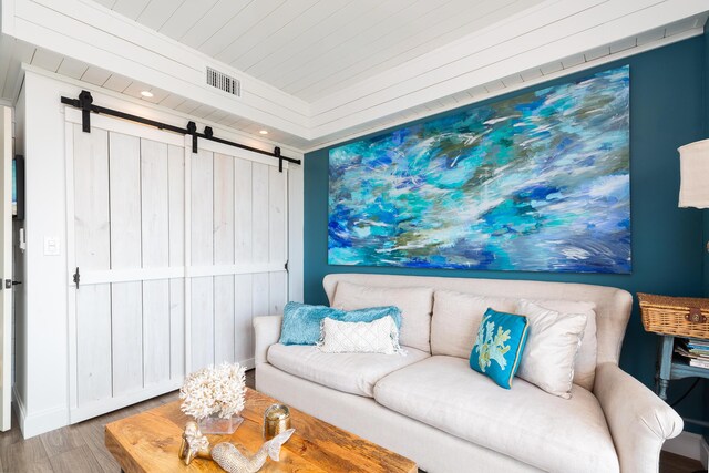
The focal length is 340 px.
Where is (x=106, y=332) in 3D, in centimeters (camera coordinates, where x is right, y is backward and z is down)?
(-179, -249, 70)

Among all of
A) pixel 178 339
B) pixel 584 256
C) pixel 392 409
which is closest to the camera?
pixel 392 409

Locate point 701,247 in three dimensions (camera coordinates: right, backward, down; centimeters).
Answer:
(185, -184, 6)

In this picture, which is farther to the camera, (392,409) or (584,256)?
(584,256)

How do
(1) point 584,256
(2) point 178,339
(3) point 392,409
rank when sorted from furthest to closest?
(2) point 178,339 > (1) point 584,256 > (3) point 392,409

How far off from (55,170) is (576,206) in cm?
339

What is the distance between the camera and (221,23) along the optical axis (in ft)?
7.56

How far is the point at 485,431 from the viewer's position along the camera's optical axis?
148cm

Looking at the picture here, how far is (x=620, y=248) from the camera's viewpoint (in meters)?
2.05

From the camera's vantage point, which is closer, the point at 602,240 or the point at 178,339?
the point at 602,240

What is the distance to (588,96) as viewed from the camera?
2.15 metres

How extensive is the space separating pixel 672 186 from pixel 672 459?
1.48 m

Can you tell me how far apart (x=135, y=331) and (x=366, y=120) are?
256 cm

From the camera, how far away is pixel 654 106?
6.52 feet

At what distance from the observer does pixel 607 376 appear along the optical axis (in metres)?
1.63

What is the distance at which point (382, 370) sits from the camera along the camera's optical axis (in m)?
2.04

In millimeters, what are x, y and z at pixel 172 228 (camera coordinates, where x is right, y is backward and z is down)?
(-1520, -2875, -65)

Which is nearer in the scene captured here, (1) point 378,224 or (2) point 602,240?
(2) point 602,240

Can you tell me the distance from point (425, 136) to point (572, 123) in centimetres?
106

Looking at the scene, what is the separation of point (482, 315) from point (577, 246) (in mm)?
748

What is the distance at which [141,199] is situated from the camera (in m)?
2.69

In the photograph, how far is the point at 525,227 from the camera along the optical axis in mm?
2373

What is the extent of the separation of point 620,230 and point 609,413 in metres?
1.12
